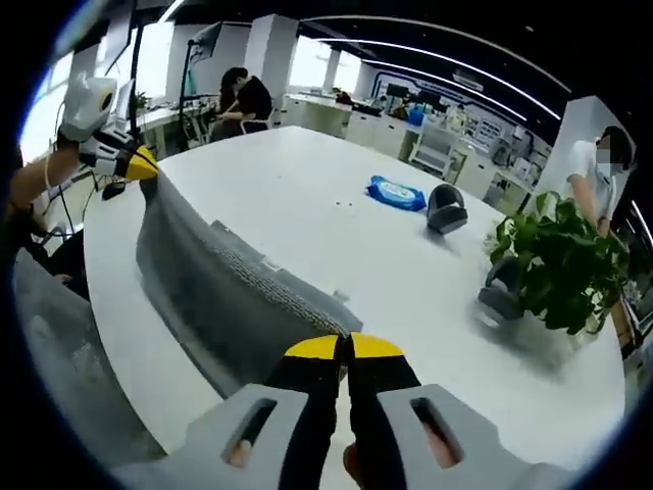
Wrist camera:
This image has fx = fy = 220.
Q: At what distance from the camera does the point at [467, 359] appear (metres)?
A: Looks like 0.26 metres.
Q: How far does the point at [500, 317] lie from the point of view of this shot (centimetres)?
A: Close to 32 centimetres.
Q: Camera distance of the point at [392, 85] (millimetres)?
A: 4686 millimetres from the camera.
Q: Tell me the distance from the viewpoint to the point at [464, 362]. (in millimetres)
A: It's 258 millimetres away.
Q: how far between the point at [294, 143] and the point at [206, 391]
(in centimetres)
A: Around 93 centimetres.
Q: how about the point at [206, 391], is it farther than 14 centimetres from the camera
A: Yes.
